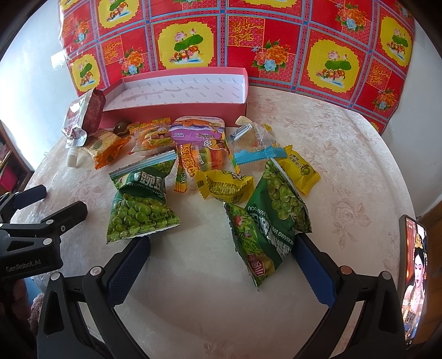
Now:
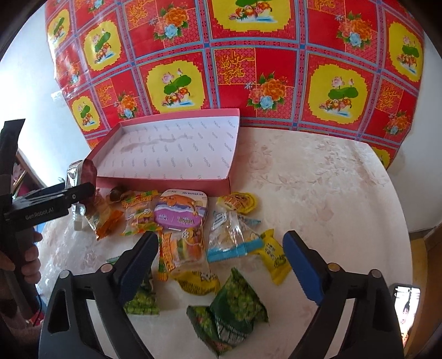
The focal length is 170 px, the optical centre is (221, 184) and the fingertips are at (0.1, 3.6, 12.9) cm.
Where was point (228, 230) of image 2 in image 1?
[255, 135]
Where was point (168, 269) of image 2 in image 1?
[191, 173]
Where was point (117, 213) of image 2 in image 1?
[123, 140]
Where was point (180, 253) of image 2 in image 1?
[204, 158]
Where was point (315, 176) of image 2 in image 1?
[317, 123]
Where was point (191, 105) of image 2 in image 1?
[199, 62]
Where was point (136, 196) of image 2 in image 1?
[146, 123]
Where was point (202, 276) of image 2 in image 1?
[233, 174]
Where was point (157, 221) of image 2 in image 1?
[173, 138]
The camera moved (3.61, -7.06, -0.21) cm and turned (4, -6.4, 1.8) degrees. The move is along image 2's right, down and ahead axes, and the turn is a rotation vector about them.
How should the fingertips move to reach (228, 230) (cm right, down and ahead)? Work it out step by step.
Same point in image 1: (255, 135)
Lens distortion: small
With the camera's turn undone = (255, 135) rotated by (-4, 6.4, -1.8) degrees = (273, 145)
Shift in y = 145 - 230 = -85 px
Pixels from centre = 145 - 184 = -39 px
Depth = (focal length * move down - pixels from centre * move ahead) / shift = (170 * (-7.06) - (-39) * (-0.21)) / (-85) = (-1200.2 - 8.19) / (-85) = -1208.39 / (-85) = 14.2 cm
Right of the camera ~ 0.6 cm
Down from the camera ~ 4.0 cm
From the fingertips = (right, down, depth) - fingertips = (0.6, 4.0, 14.2) - (0.1, 3.6, 12.9) = (0.5, 0.4, 1.3) cm
If I closed now, would that point be between the fingertips? maybe
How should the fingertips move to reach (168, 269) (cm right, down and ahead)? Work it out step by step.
Same point in image 1: (191, 173)
Lens distortion: too large to triangulate
Depth by eye ~ 12.6 cm
Right of the camera ~ -4.4 cm
Down from the camera ~ 7.2 cm
From the fingertips = (right, down, depth) - fingertips = (-4.4, 7.2, 12.6) - (0.1, 3.6, 12.9) = (-4.5, 3.6, -0.3) cm
If I closed now, would that point be between the fingertips? no
